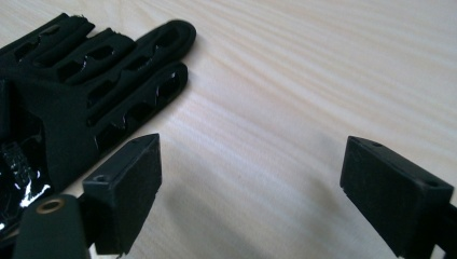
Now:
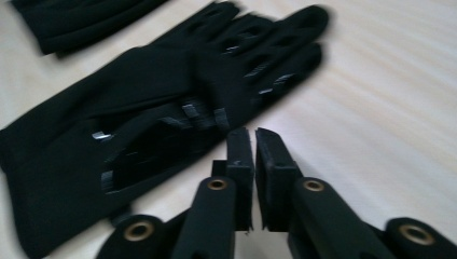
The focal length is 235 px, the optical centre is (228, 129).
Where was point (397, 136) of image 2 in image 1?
[260, 160]
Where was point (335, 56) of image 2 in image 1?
[201, 75]
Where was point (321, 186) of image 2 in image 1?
on the gripper
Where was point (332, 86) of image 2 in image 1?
[196, 110]
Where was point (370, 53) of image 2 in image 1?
[236, 69]
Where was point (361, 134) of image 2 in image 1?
[224, 163]
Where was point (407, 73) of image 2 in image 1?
[272, 89]
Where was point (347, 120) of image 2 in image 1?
[210, 148]
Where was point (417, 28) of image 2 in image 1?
[281, 41]
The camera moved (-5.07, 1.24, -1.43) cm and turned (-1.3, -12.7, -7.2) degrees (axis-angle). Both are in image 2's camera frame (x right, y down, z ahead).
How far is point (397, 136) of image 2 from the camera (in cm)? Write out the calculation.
Same point in image 1: (260, 160)
Lens distortion: small
With the camera's turn undone = (260, 160) rotated by (1.3, 12.7, 7.2) degrees = (311, 163)
Disparity in x = 311 − 397 = -86 px
Pixels from centre = 311 − 228 = 83 px
Depth = (focal length × move right − pixels from centre × move ahead) / disparity = (235 × (-5.07) − 83 × (-1.43)) / (-86) = (-1191.45 − (-118.69)) / (-86) = -1072.76 / (-86) = 12.5 cm
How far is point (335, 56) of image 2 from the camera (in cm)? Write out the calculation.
Same point in image 1: (201, 75)
Lens distortion: small
With the camera's turn undone = (201, 75) rotated by (1.3, 12.7, 7.2) degrees = (261, 70)
Disparity in x = 261 − 335 = -74 px
Pixels from centre = 261 − 228 = 33 px
Depth = (focal length × move right − pixels from centre × move ahead) / disparity = (235 × (-5.07) − 33 × (-1.43)) / (-74) = (-1191.45 − (-47.19)) / (-74) = -1144.26 / (-74) = 15.5 cm
